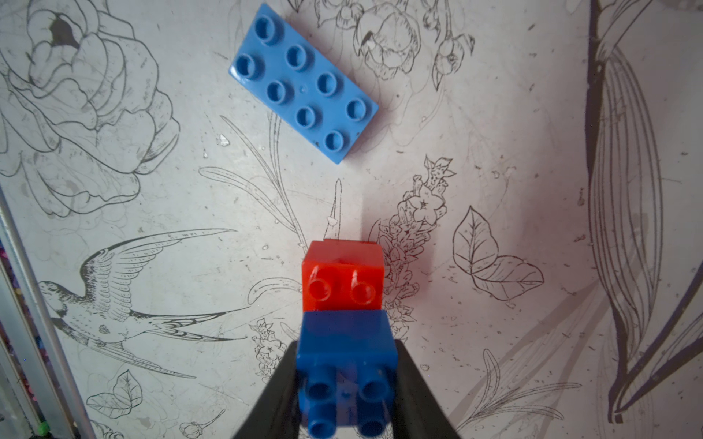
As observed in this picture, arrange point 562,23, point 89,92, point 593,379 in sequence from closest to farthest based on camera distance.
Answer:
point 562,23 → point 89,92 → point 593,379

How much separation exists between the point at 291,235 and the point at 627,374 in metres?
0.239

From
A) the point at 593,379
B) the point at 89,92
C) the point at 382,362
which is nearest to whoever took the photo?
the point at 382,362

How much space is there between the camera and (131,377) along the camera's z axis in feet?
0.665

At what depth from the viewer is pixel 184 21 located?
124mm

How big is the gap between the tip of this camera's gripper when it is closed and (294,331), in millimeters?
92

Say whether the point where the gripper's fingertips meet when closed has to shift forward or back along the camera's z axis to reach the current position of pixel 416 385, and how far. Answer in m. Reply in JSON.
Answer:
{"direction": "back", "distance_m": 0.024}

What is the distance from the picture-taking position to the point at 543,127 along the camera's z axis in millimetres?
125

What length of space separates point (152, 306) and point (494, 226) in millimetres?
235

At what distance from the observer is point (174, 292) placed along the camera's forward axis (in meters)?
0.174

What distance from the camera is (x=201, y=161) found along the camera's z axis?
0.474 feet

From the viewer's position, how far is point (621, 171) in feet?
0.422

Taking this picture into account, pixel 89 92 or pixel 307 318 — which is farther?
pixel 89 92

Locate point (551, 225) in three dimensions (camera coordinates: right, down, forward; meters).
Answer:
(0.117, 0.005, 0.140)

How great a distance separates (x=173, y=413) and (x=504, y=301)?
0.275 m

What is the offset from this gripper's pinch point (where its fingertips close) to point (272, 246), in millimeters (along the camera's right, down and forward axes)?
(-47, -32, 62)

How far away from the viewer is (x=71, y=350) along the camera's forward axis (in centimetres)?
19.9

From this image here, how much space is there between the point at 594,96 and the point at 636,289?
0.112m

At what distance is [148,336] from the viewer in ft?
0.616

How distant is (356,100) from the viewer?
10.8 cm

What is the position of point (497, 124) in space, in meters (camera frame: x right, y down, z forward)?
(0.078, -0.043, 0.127)

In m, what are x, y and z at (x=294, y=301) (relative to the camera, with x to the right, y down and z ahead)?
(-0.034, 0.055, 0.168)

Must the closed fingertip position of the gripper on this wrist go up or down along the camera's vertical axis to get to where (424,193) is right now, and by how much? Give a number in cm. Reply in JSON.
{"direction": "up", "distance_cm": 6.2}

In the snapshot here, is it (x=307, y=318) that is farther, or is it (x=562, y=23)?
(x=562, y=23)

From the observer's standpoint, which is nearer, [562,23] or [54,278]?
[562,23]

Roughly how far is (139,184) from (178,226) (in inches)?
1.27

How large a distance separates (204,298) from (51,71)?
0.486 feet
